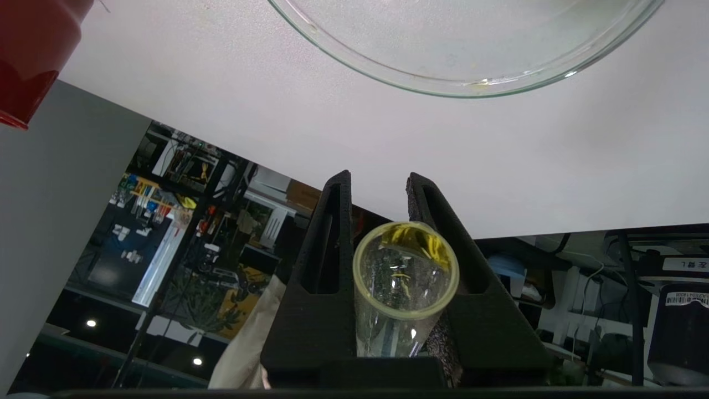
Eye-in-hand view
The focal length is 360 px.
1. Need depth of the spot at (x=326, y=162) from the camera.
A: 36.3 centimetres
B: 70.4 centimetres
A
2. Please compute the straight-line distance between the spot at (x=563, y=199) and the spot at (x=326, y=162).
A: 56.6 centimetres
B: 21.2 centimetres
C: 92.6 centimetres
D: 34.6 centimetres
B
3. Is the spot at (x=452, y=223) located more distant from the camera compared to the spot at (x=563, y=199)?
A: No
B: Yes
A
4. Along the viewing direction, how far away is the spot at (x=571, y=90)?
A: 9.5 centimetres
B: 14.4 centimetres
B
